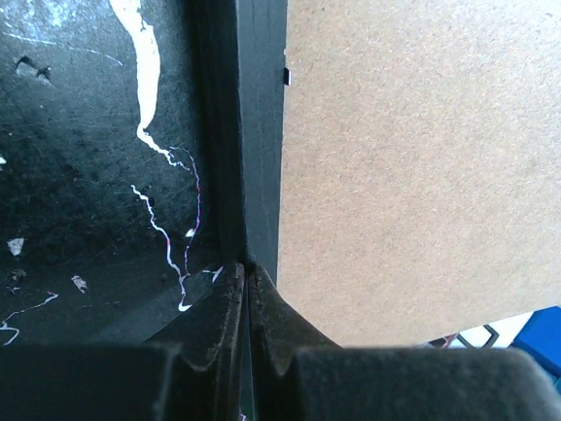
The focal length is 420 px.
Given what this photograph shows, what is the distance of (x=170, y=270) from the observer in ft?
0.45

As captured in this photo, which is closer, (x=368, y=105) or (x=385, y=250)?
(x=368, y=105)

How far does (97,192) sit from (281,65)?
0.180ft

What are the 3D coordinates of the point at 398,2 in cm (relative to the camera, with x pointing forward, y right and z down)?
(11.0, 3.0, -5.3)

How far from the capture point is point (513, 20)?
0.422 feet

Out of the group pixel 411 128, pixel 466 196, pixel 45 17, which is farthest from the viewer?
pixel 466 196

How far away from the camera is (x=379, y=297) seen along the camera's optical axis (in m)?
0.22

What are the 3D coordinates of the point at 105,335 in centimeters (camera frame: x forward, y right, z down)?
(13.1, -5.7, 4.1)

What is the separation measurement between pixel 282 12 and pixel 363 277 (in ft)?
0.43

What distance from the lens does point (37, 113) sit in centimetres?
8.0

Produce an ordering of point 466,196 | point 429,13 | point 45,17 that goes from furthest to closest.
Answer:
point 466,196 → point 429,13 → point 45,17

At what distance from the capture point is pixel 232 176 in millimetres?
121

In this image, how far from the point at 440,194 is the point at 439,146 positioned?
28 mm

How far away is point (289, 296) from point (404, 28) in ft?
0.38

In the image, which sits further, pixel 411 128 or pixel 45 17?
pixel 411 128

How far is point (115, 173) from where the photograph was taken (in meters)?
0.10

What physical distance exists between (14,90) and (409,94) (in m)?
0.11

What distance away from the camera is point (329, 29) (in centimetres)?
10.7

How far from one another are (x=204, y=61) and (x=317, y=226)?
0.08m

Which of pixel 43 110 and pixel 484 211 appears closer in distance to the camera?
pixel 43 110

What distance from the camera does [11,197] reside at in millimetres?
85

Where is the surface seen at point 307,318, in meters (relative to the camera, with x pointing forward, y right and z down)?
(0.202, 0.013, 0.052)

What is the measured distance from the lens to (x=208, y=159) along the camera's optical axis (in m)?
0.12
